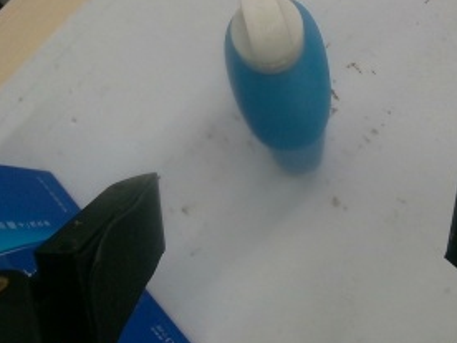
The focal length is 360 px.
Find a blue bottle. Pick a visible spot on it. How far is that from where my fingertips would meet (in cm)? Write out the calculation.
Where the fingertips would meet: pixel (299, 191), depth ≈ 11.4 cm
Blue bottle: pixel (274, 47), depth ≈ 15.7 cm
Forward = object depth - fingertip depth = 15.7 - 11.4 = 4.3 cm
Right of the fingertips ≈ -0.7 cm
Down from the fingertips ≈ -6.0 cm
Distance = √(forward² + right² + down²) = √(4.3² + (-0.7)² + (-6.0)²) = 7.4 cm
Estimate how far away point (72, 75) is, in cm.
38.2
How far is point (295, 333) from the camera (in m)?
0.326
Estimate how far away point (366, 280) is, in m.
0.323
